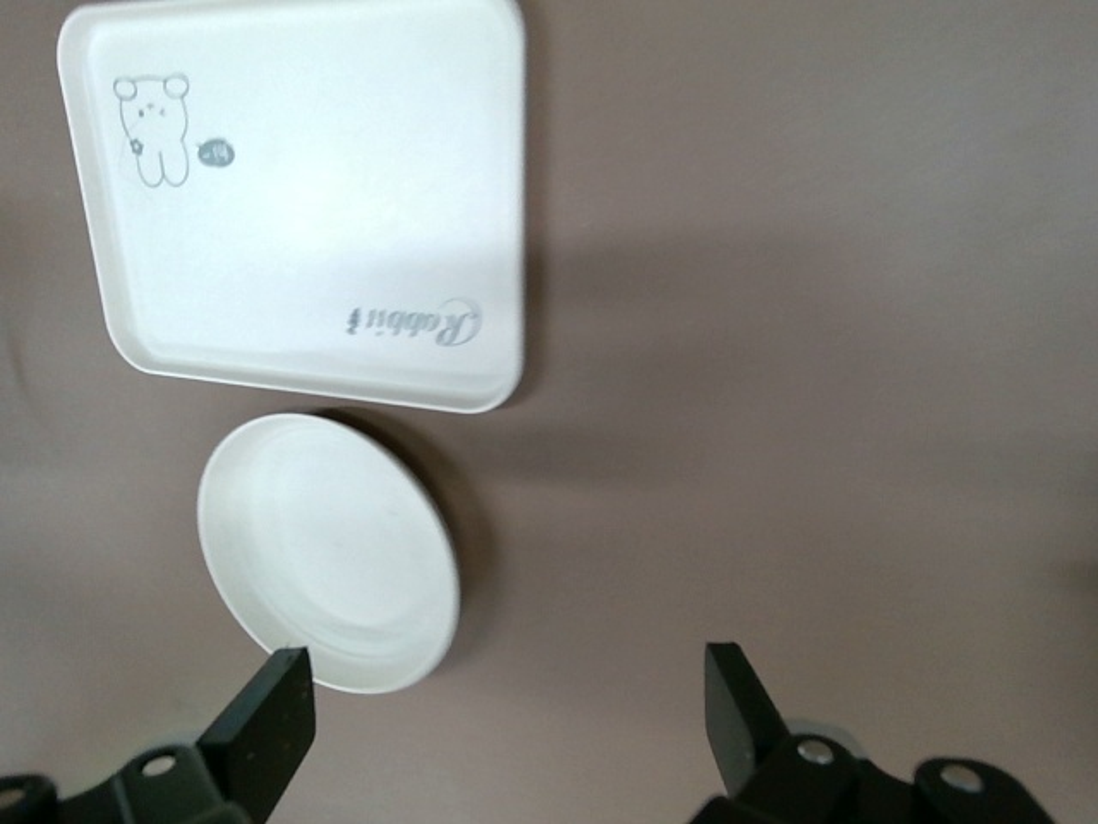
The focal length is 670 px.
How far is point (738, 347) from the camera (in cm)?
33.1
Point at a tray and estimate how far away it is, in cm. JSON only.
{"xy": [309, 199], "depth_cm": 38.5}
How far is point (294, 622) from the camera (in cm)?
47.8
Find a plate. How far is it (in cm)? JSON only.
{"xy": [328, 548], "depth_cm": 45.7}
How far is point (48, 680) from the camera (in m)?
0.639
